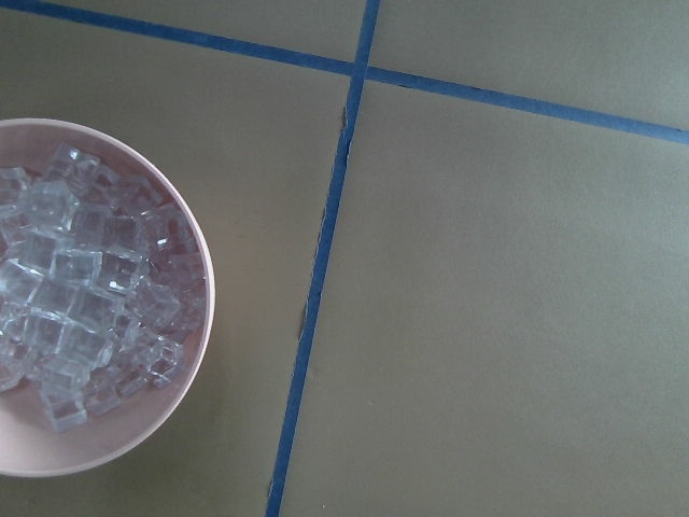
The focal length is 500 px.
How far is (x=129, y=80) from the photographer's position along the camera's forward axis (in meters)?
0.374

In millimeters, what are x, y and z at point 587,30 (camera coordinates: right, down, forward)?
(185, -173, 380)

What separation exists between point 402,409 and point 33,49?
389 mm

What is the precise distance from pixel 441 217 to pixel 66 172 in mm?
257

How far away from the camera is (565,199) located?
38.1cm

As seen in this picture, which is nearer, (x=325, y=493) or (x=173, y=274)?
(x=173, y=274)

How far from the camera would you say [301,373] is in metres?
0.378

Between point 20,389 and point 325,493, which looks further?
point 325,493

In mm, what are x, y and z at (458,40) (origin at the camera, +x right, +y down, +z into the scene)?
(85, -164, 378)

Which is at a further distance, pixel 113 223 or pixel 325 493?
pixel 325 493

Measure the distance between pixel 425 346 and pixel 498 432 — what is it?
0.286 feet

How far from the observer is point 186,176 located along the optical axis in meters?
0.375

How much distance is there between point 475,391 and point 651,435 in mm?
143

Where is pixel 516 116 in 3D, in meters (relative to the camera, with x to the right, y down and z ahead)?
(0.130, -0.107, 0.379)

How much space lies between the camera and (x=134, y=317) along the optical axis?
0.320 meters

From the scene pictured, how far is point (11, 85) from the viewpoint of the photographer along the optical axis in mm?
372

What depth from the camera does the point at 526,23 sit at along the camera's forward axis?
14.91 inches

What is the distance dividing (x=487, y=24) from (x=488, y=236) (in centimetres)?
16.1

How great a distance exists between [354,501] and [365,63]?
1.094 feet

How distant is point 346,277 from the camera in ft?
1.241

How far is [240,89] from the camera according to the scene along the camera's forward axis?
0.375 metres
